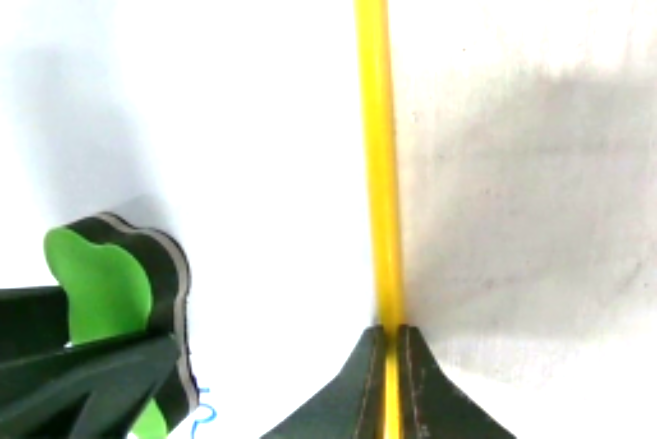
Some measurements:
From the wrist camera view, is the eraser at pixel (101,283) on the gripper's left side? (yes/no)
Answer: Yes
